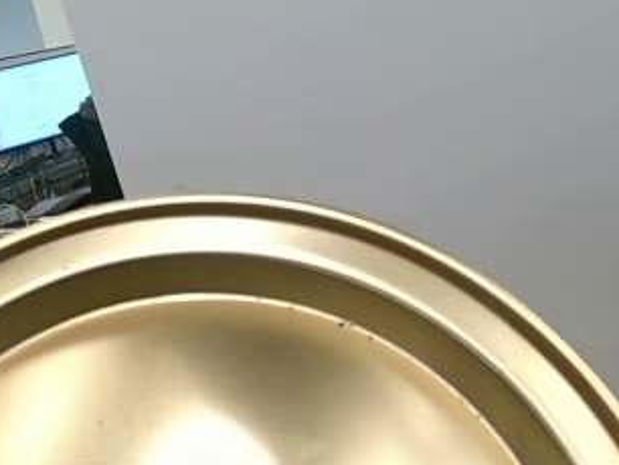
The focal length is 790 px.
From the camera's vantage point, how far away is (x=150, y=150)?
2.320ft

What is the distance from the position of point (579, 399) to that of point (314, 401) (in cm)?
4.9

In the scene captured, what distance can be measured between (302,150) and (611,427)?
0.524 m

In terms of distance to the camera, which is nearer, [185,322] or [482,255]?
[185,322]

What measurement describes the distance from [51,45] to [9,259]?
4763 mm

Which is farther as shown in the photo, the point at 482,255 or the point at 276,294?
the point at 482,255

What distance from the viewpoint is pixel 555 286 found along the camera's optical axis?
608mm

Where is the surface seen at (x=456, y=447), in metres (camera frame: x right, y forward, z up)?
(0.028, 0.148, -0.041)

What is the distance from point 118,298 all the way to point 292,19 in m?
0.487

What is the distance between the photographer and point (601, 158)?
22.32 inches

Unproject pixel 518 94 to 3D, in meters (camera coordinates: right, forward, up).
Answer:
(0.145, 0.573, 0.096)

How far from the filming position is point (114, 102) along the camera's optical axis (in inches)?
27.73

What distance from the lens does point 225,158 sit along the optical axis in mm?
681

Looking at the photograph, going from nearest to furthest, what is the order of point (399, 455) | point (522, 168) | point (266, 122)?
point (399, 455)
point (522, 168)
point (266, 122)

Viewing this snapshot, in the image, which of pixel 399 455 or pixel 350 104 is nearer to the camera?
pixel 399 455

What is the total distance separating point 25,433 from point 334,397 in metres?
0.062

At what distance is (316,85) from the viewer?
627 mm

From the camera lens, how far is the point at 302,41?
0.620 m

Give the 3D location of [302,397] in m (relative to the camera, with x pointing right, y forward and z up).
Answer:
(-0.002, 0.154, -0.033)

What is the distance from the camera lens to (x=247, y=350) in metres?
0.159

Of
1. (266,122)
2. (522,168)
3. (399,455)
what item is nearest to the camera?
(399,455)

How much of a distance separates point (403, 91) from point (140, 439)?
1.602 ft

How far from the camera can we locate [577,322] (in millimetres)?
610
